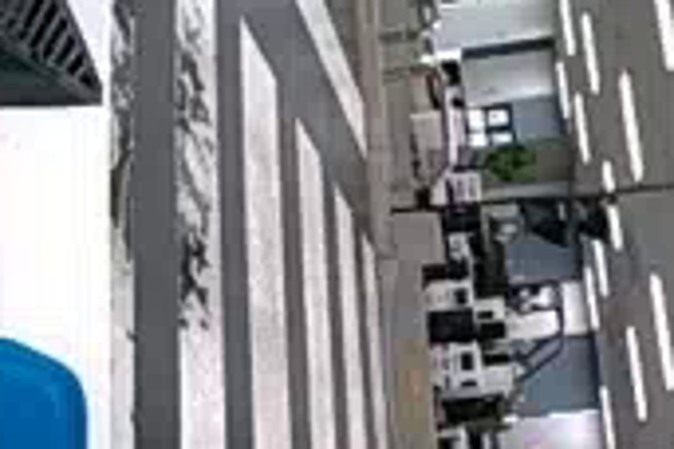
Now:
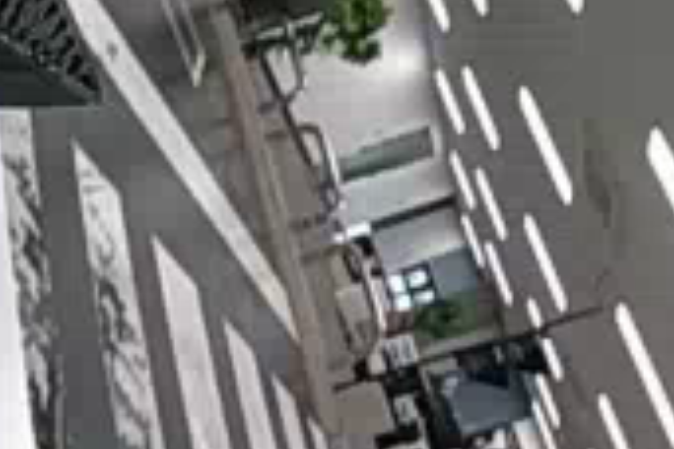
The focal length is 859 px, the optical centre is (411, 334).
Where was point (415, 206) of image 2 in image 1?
[512, 42]
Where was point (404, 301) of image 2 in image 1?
[479, 137]
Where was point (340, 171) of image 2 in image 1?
out of view
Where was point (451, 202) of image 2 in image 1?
[550, 44]
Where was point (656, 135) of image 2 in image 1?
out of view
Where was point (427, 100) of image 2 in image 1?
out of view
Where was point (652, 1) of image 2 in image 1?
out of view
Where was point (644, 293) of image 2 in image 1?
out of view
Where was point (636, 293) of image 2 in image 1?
out of view
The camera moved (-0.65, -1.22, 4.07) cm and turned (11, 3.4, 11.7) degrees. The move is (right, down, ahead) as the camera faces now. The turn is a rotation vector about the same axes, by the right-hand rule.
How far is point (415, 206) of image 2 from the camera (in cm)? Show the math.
In image 1: (512, 42)
Lens distortion: small
Without the rotation = (512, 42) rotated by (-11, -3.4, -11.7) degrees = (415, 208)
Shift in y = 208 - 206 = 2 px, too small to triangulate
Estimated depth: about 840.3 cm
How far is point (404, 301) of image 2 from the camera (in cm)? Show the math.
In image 1: (479, 137)
Lens distortion: small
Without the rotation = (479, 137) rotated by (-11, -3.4, -11.7) degrees = (403, 300)
Shift in x = 403 - 404 = -1 px, too small to triangulate
Estimated depth: about 845.6 cm
